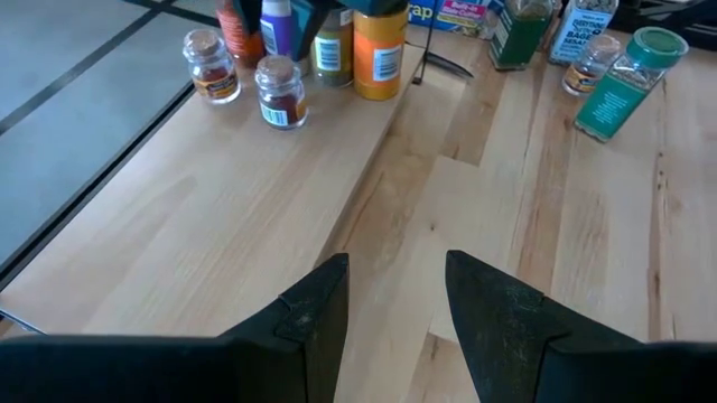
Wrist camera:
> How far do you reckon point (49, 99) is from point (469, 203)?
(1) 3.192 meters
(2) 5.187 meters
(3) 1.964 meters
(3) 1.964 meters
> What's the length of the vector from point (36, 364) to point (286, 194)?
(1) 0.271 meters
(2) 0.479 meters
(1) 0.271 meters
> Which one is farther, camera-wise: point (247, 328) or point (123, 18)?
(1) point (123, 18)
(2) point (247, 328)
(1) point (123, 18)
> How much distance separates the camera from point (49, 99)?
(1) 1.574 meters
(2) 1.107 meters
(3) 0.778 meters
(1) 1.574 meters
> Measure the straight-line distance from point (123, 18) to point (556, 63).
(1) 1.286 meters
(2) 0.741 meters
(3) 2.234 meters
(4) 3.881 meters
(3) 2.234 meters
